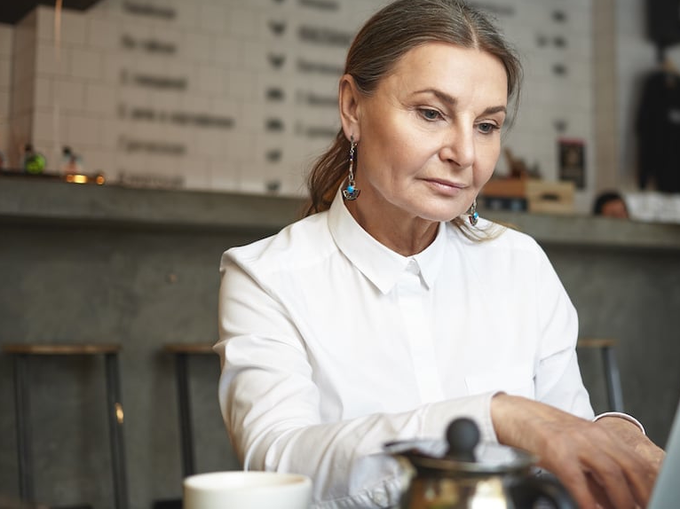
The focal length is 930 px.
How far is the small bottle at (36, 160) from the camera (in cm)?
290.4
